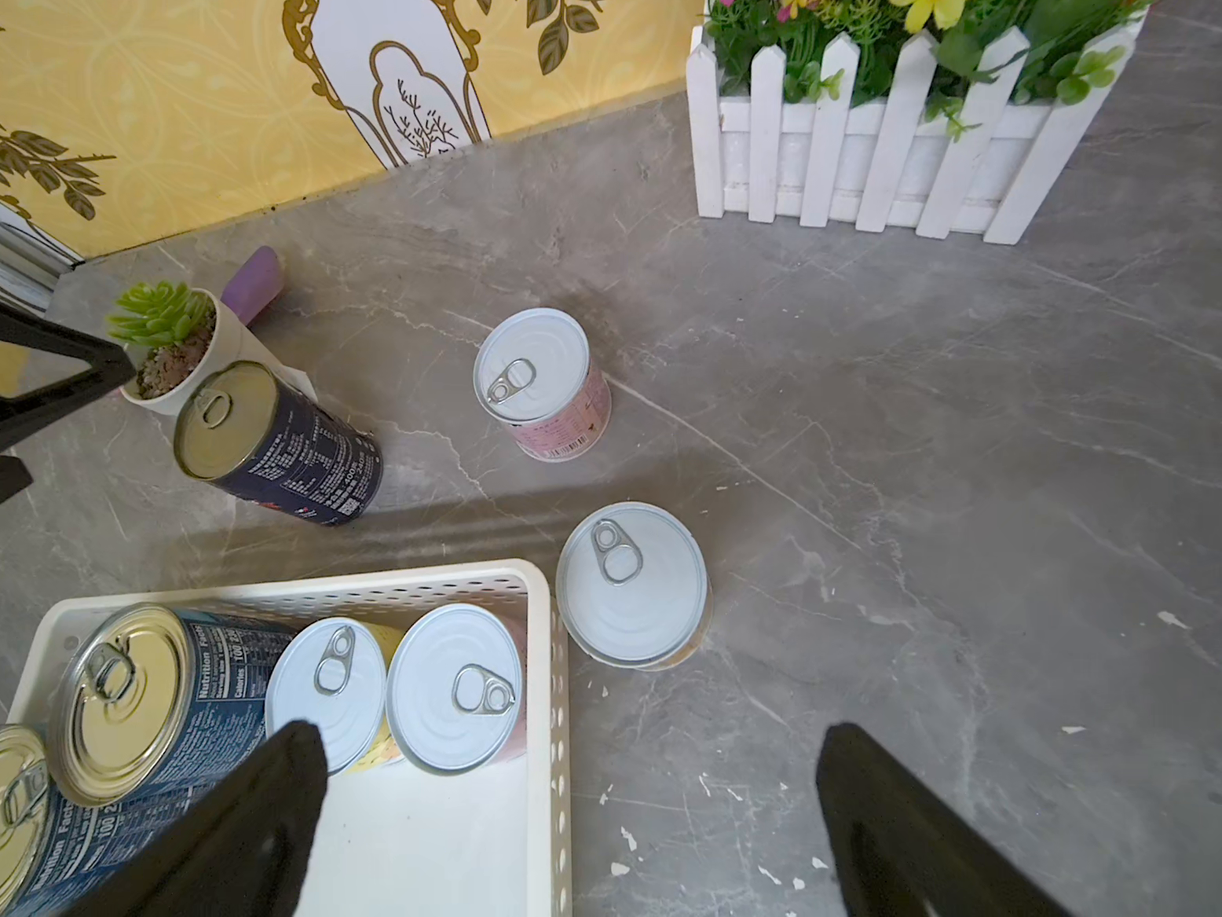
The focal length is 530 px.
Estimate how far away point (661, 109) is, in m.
0.463
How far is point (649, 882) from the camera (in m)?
0.269
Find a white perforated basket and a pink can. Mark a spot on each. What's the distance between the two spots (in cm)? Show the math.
White perforated basket: at (427, 843), depth ~ 30.2 cm
Pink can: at (537, 378), depth ~ 32.4 cm
Gap in the image plane ~ 25.8 cm
Depth gap = 32.4 - 30.2 = 2.2 cm
Total distance = sqrt(gap in the image plane**2 + depth gap**2) = sqrt(25.8**2 + 2.2**2) = 25.9 cm
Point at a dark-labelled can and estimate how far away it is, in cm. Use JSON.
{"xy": [259, 443], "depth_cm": 30.6}
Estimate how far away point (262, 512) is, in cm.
42.4
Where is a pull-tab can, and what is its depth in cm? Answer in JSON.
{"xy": [459, 663], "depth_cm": 27.2}
